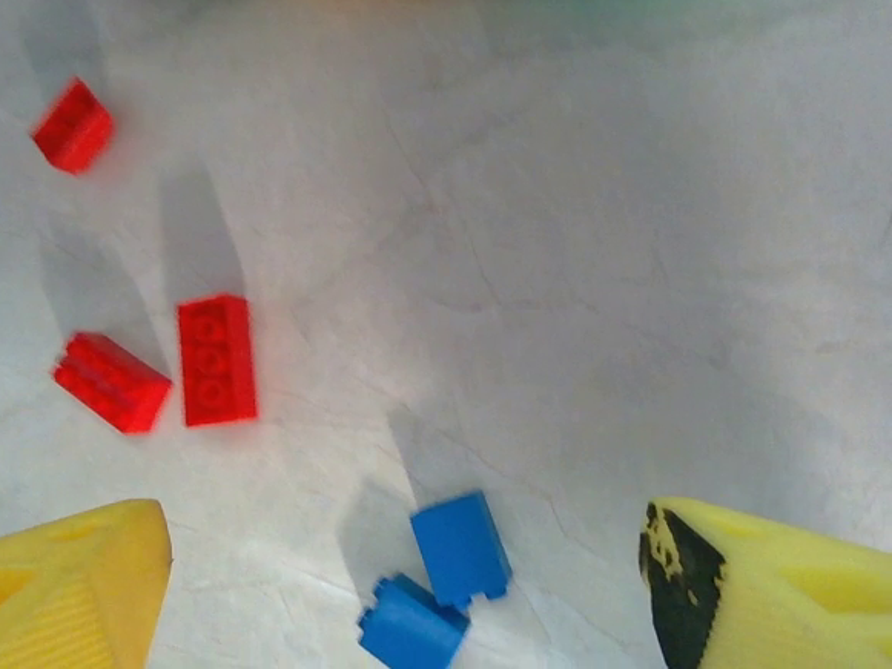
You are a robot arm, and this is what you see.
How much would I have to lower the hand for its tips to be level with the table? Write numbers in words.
eighteen centimetres
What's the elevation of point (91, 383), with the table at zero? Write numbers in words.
two centimetres
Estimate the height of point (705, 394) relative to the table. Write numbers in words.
zero centimetres
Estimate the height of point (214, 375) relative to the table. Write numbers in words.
two centimetres
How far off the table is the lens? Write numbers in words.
twenty-seven centimetres
